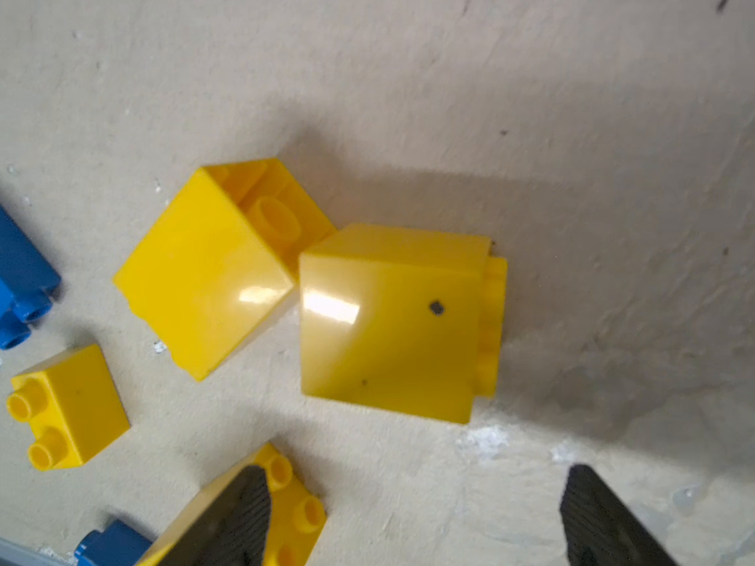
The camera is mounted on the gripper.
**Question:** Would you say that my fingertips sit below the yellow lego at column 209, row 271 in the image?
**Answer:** Yes.

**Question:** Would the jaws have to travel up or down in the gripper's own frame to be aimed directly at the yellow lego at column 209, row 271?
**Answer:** Up.

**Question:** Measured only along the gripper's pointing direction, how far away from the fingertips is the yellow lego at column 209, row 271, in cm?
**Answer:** Around 2.6cm.

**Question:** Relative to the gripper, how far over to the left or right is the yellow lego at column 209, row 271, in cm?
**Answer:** 4.5cm to the left.

